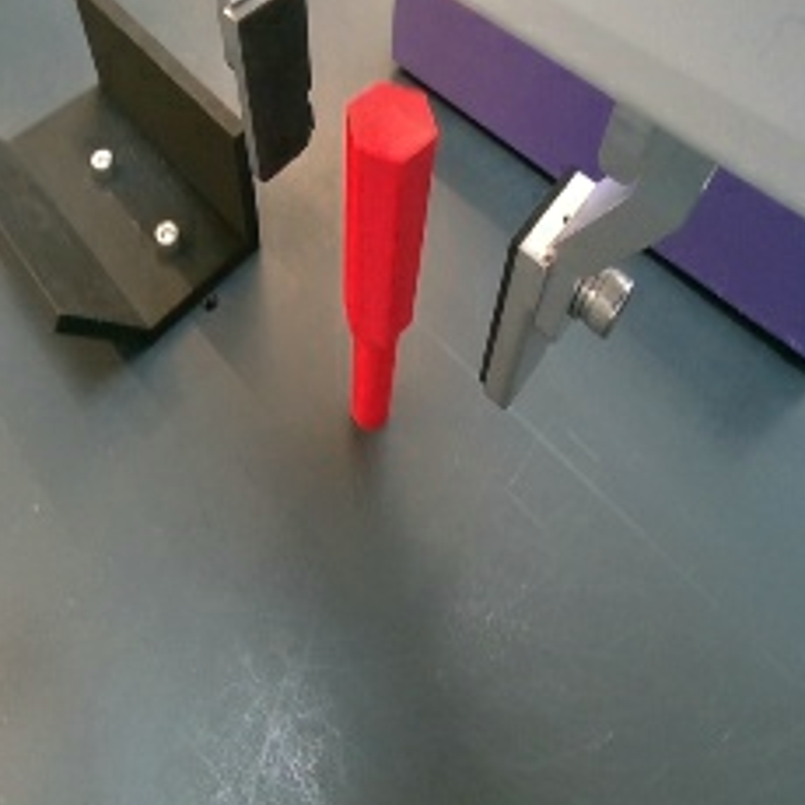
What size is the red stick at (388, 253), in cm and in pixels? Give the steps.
True size: about 9.5 cm
Edges: (386, 418), (392, 86)
Size in the image = sqrt((392 - 386)^2 + (418 - 86)^2) = 332 px
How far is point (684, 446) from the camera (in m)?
0.206
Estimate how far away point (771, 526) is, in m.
0.193
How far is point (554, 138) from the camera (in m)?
0.252
